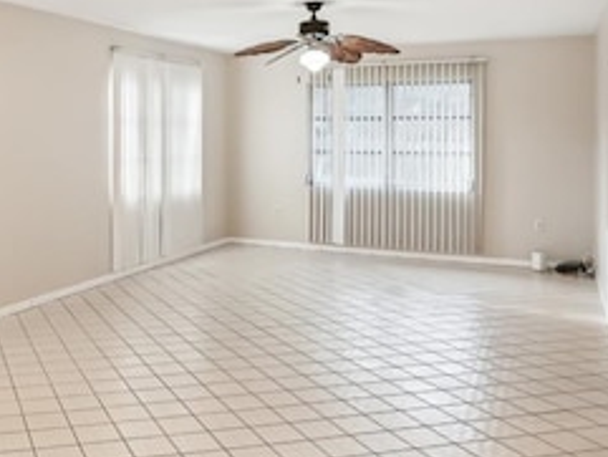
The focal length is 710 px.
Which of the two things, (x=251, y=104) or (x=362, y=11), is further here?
(x=251, y=104)

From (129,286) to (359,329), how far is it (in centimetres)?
226

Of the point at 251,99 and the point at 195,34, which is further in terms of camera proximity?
the point at 251,99

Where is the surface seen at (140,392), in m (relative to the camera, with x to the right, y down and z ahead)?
(-0.95, 0.93, 4.12)

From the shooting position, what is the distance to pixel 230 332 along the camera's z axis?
5.50 meters

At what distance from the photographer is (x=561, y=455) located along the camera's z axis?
379 centimetres

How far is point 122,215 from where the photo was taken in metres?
7.05

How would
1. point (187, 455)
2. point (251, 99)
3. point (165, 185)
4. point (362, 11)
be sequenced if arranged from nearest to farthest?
point (187, 455)
point (362, 11)
point (165, 185)
point (251, 99)

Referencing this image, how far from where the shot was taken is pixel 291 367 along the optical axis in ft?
15.6

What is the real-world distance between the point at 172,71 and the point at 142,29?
98cm

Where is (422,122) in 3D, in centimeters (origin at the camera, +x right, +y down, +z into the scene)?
(129, -126, 877)

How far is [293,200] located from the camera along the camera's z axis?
9364mm

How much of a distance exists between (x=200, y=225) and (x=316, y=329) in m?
3.38

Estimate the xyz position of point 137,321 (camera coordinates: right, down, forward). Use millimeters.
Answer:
(-1316, 733, 5597)

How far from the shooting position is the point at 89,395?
4.01 meters

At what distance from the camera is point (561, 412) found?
4341 mm

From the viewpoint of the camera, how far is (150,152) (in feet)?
24.4

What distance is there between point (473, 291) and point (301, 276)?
5.13 ft

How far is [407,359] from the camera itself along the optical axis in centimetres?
510

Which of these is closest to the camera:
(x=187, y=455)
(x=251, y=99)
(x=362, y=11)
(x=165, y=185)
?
(x=187, y=455)

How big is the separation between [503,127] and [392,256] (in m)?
1.90

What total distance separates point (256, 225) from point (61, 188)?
12.6 ft

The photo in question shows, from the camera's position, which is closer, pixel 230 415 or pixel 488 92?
pixel 230 415
